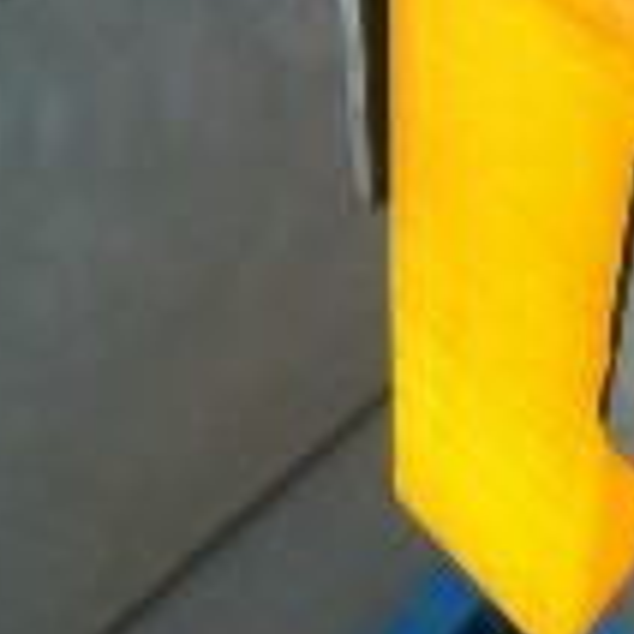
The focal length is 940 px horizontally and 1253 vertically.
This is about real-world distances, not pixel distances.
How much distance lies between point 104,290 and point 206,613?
0.408 ft

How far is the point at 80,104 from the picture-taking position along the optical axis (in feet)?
1.49

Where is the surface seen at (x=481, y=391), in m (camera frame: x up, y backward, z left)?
(-0.010, -0.162, -0.029)

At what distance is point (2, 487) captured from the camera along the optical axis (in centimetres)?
43.9

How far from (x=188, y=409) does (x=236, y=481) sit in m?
0.04

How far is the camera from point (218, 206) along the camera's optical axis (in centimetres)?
47.5

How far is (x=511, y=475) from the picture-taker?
0.538 ft

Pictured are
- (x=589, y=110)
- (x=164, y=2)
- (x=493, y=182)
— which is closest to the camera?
(x=589, y=110)

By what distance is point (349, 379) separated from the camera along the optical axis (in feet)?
1.64

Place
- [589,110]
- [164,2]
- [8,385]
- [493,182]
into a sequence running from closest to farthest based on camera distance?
1. [589,110]
2. [493,182]
3. [8,385]
4. [164,2]

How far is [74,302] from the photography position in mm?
452

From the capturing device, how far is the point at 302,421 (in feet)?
1.61

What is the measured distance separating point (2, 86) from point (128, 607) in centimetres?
18.5

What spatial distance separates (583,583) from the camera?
0.17 meters

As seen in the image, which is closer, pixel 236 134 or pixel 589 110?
pixel 589 110

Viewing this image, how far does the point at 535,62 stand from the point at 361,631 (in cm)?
34.9

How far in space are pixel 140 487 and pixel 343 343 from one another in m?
0.12

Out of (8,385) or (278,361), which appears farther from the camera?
(278,361)

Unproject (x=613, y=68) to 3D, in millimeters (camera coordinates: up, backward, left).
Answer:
(23, -113, -36)

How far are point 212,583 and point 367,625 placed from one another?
80 millimetres

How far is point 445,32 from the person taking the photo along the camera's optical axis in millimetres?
136

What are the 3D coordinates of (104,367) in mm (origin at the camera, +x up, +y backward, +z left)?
(-19, -456, 97)

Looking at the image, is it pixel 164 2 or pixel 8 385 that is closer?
pixel 8 385
